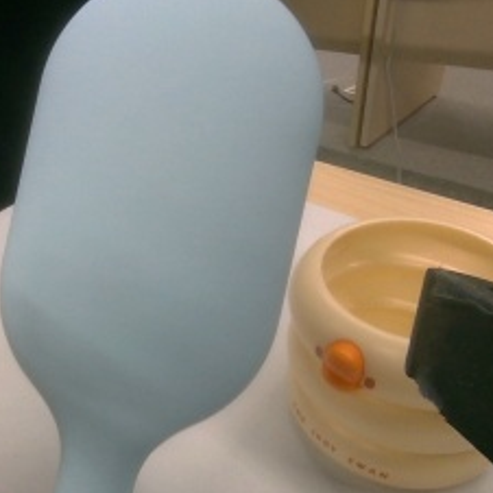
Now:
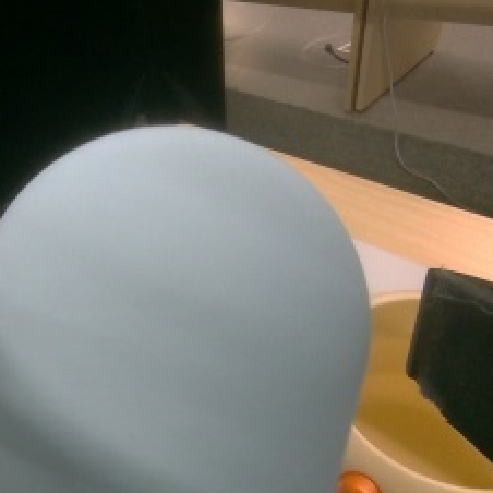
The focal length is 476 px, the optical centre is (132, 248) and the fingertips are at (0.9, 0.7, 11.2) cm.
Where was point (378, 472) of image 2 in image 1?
[360, 337]
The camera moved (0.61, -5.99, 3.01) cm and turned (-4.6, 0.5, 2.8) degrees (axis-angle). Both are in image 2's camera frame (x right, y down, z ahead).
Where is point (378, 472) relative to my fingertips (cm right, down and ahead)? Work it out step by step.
Same point in image 1: (360, 337)
Lens distortion: small
With the camera's turn undone = (360, 337) rotated by (4.6, -0.5, -2.8) degrees = (356, 287)
Parallax in y = 287 - 472 = -185 px
Pixels from centre = 287 - 248 = 39 px
Depth = (focal length × move down - pixels from centre × move ahead) / parallax = (476 × (-5.99) - 39 × 3.01) / (-185) = (-2851.24 - 117.39) / (-185) = -2968.63 / (-185) = 16.0 cm
Right of the camera = (x - centre x) × depth / focal length = (378 - 132) × 16.0 / 476 = 8.3 cm
Down from the camera = (y - centre y) × depth / focal length = (472 - 248) × 16.0 / 476 = 7.5 cm
Offset = (right, down, depth) - fingertips = (8.3, 7.5, 16.0) - (0.9, 0.7, 11.2) = (7.4, 6.8, 4.8) cm
Between the fingers? no
